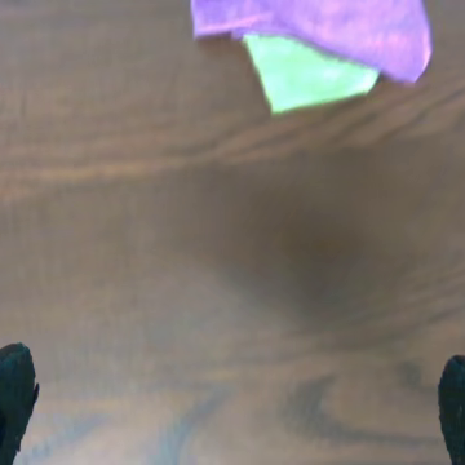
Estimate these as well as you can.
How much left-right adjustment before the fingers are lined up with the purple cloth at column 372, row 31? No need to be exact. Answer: right by 12 centimetres
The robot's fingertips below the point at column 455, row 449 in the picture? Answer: no
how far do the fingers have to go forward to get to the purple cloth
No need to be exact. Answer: 34 centimetres
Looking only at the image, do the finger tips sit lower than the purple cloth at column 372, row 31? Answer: yes
